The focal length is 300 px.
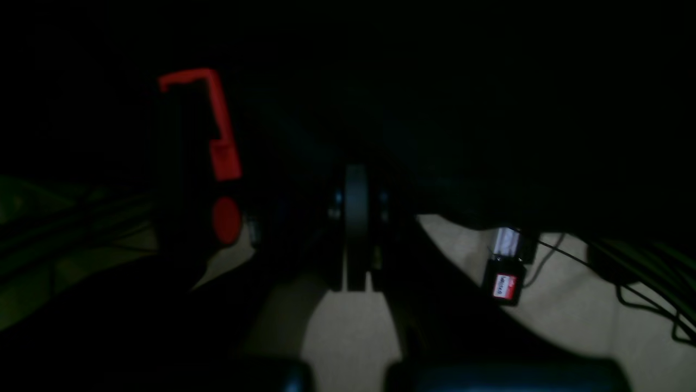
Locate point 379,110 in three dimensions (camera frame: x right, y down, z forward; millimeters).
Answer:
(13, -45, 150)

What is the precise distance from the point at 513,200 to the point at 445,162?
1.57 inches

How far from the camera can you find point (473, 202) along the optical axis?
0.155 m

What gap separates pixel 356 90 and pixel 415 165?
0.159 ft

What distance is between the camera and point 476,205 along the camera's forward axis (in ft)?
0.510

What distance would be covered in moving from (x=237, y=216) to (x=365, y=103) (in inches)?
3.42

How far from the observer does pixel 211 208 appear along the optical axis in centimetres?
13.8

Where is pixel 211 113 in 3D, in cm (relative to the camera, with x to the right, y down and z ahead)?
(-6.6, -4.0, 13.8)

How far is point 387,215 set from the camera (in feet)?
0.281

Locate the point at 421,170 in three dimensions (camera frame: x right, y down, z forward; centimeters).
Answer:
(3.6, -1.5, 15.5)

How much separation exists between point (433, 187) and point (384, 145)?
0.111 feet

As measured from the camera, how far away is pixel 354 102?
0.150 meters

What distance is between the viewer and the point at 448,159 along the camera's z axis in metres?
0.152

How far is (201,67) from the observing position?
6.14 inches

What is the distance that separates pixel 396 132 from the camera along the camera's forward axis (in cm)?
15.1

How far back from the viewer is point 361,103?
0.150 m
